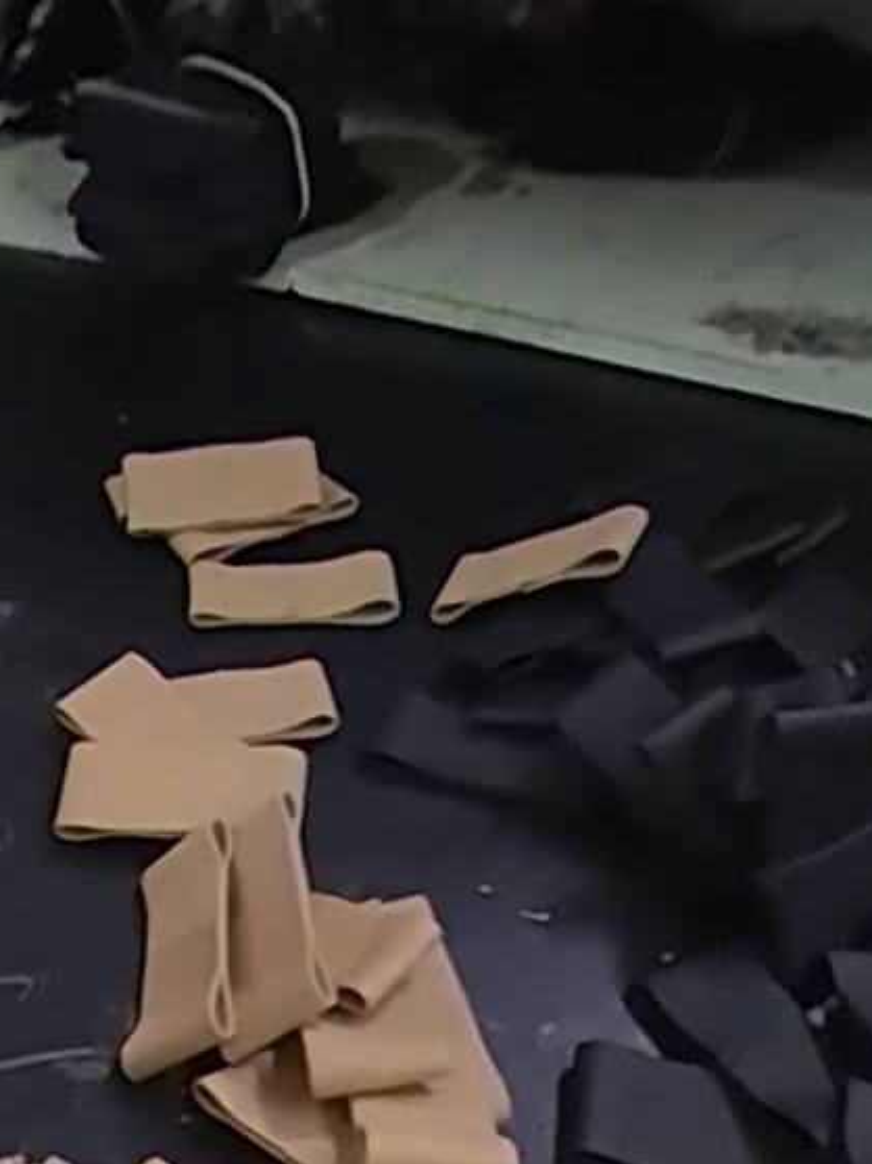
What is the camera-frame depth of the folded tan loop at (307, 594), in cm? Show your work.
Edges: (188, 592), (398, 588)
True size across the view ~ 6.3 cm
Size in the image = sqrt((398 - 188)**2 + (592 - 588)**2) = 210 px
Focal length ~ 1420 px
Distance = focal length * true size / size in the image = 1420 * 6.3 / 210 = 42.6 cm
